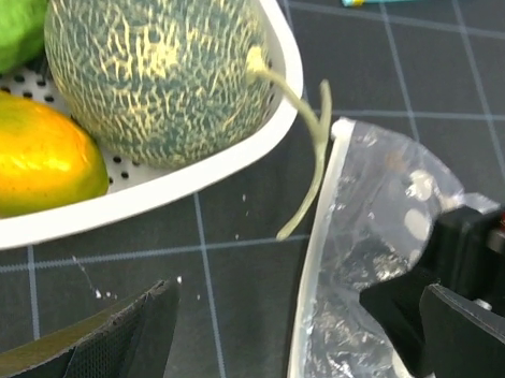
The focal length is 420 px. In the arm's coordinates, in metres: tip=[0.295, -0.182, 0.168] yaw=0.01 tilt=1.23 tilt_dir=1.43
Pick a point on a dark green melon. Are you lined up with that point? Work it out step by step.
Dark green melon: pixel (148, 59)
Going straight down, the gripper lands at: (215, 338)
Offset right in the image ≈ -0.060 m
Offset up in the image ≈ 0.110 m
Image right, in the arm's axes = (cos(yaw), sin(yaw)) = (cos(0.01), sin(0.01)) = (1.000, 0.010)
Image up, in the arm's axes = (-sin(yaw), cos(yaw)) = (-0.010, 1.000)
Move = offset right × image right + offset up × image up = -0.060 × (1.000, 0.010) + 0.110 × (-0.010, 1.000) = (-0.061, 0.109) m
Target = tip + move = (0.295, -0.182) + (-0.061, 0.109) = (0.234, -0.073) m
Length of the move = √((-0.061)² + 0.109²) = 0.125 m
Lined up (within 0.02 m)? 0.125 ≥ 0.02, so no
